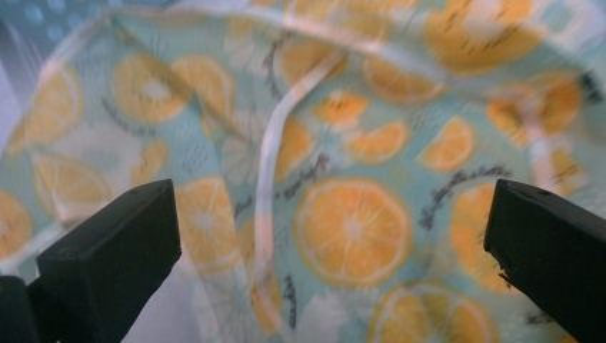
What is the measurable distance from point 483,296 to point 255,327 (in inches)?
3.83

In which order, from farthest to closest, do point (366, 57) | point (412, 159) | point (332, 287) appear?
point (366, 57)
point (412, 159)
point (332, 287)

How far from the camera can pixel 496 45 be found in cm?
16.8

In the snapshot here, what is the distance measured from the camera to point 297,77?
184 millimetres

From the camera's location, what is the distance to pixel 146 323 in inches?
5.69

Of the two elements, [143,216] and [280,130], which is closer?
[143,216]

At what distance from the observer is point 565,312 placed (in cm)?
6.7

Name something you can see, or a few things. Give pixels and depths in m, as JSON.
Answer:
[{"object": "pale handle strap", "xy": [276, 143], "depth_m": 0.170}]

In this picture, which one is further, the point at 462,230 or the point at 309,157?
the point at 309,157

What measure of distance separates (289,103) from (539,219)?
13.3 centimetres

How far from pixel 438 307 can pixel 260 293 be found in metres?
0.076

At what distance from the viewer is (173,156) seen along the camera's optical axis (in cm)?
17.3

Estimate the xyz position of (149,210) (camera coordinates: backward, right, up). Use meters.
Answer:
(-0.074, -0.037, -0.010)

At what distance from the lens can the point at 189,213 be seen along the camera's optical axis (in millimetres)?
161

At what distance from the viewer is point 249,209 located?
157mm

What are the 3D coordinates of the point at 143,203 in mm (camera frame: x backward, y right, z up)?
(-74, -38, -8)

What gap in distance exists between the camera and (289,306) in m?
0.136

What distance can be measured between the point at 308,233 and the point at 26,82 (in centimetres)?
23.6
